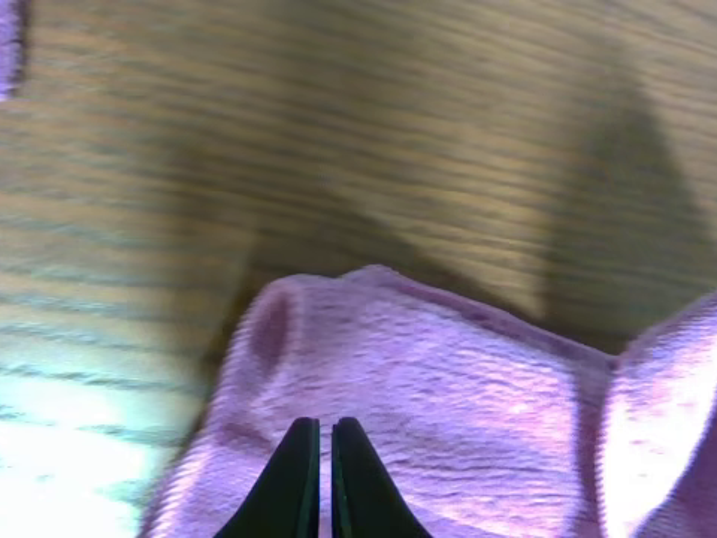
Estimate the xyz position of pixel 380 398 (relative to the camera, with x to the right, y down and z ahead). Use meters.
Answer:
(0.006, 0.037, 0.140)

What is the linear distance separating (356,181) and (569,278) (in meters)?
0.10

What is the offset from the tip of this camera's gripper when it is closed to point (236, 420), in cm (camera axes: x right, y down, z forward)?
(-2.7, 1.0, 4.3)

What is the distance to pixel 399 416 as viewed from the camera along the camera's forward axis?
0.14m

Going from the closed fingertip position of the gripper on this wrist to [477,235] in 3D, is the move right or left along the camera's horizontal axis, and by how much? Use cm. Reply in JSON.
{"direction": "right", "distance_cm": 5.1}

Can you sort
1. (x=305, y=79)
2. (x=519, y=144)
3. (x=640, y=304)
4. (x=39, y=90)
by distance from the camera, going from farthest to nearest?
(x=640, y=304) → (x=519, y=144) → (x=305, y=79) → (x=39, y=90)

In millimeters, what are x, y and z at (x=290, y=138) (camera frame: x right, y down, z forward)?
(-22, -42, 155)

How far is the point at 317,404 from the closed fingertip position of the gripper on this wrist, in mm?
41

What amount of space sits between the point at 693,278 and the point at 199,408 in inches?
8.32

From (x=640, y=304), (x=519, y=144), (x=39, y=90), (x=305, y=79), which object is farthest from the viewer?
(x=640, y=304)

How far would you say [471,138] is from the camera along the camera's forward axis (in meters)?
0.18

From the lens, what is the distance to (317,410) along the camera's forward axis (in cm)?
13.5

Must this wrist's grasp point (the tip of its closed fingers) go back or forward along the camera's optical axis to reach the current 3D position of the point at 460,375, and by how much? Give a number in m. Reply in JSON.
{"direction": "forward", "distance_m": 0.051}

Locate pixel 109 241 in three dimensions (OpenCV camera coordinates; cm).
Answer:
(-7.4, -0.8, 13.8)

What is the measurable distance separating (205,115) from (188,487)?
114 millimetres

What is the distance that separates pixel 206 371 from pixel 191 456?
26mm

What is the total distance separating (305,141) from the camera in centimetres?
15.7

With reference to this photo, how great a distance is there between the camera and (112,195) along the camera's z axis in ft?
0.45

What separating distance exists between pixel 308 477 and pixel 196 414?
9.3 cm

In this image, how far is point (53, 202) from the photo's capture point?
13.2cm

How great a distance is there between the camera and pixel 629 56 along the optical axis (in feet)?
0.66

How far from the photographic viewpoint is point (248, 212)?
15.2 cm

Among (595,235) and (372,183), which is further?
(595,235)

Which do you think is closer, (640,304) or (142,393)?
(142,393)

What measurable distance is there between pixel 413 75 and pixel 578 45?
0.237 feet

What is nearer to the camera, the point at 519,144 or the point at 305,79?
the point at 305,79

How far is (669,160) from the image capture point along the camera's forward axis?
211mm
